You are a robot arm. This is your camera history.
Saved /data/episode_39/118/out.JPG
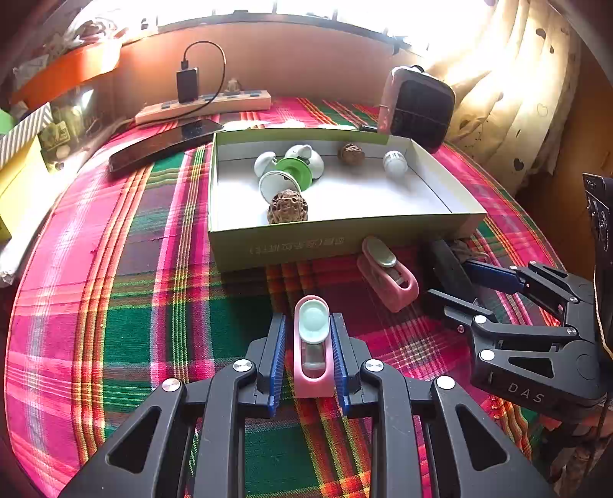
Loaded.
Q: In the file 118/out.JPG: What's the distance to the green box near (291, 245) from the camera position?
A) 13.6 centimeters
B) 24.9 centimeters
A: A) 13.6 centimeters
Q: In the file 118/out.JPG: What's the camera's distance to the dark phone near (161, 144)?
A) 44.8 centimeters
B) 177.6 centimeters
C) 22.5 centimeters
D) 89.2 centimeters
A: C) 22.5 centimeters
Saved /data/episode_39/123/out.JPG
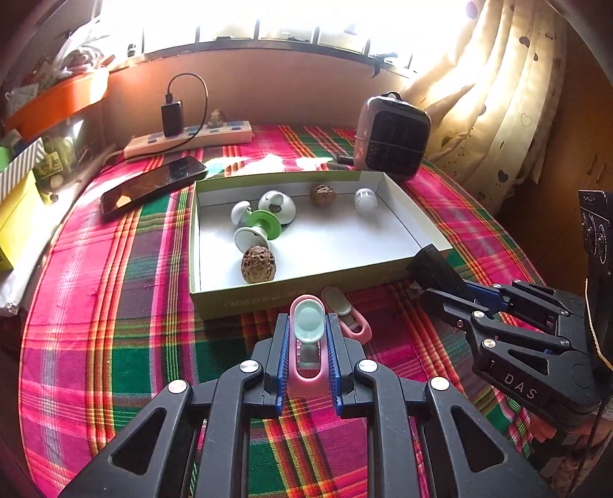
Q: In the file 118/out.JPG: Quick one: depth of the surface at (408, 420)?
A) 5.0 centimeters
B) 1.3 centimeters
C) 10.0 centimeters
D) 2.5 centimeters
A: A) 5.0 centimeters
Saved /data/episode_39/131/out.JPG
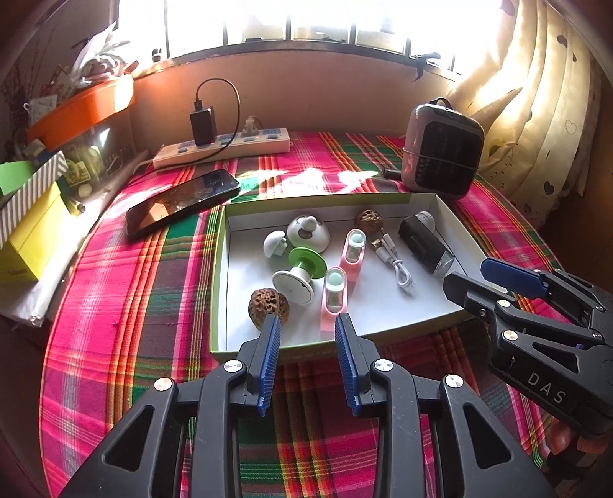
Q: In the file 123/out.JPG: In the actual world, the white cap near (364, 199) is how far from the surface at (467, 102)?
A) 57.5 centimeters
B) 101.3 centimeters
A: A) 57.5 centimeters
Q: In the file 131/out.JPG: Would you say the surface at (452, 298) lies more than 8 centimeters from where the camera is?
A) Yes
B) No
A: A) Yes
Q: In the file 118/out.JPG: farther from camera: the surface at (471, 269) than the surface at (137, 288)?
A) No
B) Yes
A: B) Yes
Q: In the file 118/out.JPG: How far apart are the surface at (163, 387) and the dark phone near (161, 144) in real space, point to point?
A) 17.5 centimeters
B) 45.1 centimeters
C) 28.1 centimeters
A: C) 28.1 centimeters
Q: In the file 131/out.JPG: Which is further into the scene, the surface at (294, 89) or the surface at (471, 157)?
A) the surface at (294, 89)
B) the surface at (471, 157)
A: A) the surface at (294, 89)
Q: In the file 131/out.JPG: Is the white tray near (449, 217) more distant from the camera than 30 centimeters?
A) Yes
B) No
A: B) No
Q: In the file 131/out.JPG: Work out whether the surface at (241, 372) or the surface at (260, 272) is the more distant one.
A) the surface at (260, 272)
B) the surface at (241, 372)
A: A) the surface at (260, 272)
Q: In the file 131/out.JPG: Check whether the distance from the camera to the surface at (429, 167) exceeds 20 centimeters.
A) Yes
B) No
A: A) Yes
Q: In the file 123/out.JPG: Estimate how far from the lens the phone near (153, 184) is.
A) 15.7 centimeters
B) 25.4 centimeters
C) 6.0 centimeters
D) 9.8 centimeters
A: B) 25.4 centimeters
